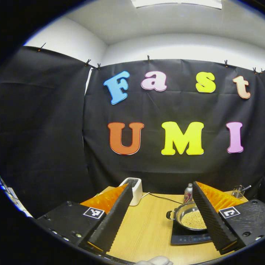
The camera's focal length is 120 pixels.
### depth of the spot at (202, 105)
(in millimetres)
769 millimetres.

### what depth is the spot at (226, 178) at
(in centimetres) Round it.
I'd estimate 67 centimetres.

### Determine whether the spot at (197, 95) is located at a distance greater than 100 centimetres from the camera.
No.

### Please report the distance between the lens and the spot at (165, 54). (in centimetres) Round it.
Roughly 94 centimetres.

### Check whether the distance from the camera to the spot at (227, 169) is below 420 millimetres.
No.

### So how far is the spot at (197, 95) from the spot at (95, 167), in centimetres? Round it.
They're about 112 centimetres apart.

